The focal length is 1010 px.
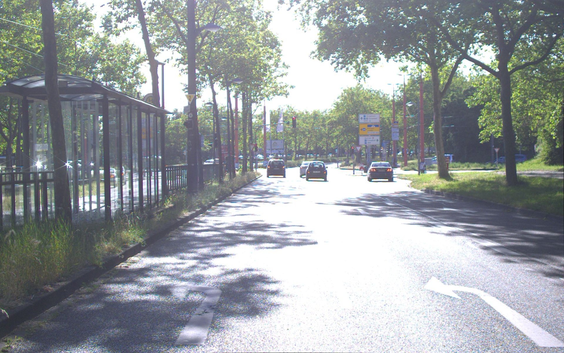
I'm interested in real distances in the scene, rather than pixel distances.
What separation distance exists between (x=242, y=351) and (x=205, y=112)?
3287cm

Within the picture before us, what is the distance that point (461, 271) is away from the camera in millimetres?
13660

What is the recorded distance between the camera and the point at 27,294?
31.5 ft

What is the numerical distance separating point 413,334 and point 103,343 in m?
2.69

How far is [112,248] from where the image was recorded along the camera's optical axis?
14.1m

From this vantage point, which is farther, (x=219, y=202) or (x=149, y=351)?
(x=219, y=202)

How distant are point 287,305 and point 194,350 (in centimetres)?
267

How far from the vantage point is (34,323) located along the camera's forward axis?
8.98 m

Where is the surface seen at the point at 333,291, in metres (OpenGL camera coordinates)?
(0.61, -1.34, -11.46)

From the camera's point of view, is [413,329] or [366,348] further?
[413,329]

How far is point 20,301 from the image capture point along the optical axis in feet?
30.2

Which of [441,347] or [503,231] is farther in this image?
[503,231]

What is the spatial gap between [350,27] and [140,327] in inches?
1850

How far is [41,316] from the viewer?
371 inches

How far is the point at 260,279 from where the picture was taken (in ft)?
41.5

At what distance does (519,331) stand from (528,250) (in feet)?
26.7

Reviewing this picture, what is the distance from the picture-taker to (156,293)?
11266 millimetres

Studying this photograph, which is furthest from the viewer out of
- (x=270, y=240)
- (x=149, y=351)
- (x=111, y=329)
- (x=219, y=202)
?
(x=219, y=202)

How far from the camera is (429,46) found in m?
53.6

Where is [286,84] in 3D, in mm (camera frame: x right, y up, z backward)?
(467, 6799, -77739)

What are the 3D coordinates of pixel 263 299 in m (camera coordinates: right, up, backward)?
(-0.18, -1.35, -10.85)

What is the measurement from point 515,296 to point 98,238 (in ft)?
19.7

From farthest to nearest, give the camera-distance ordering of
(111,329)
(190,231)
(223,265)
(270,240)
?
(190,231) → (270,240) → (223,265) → (111,329)
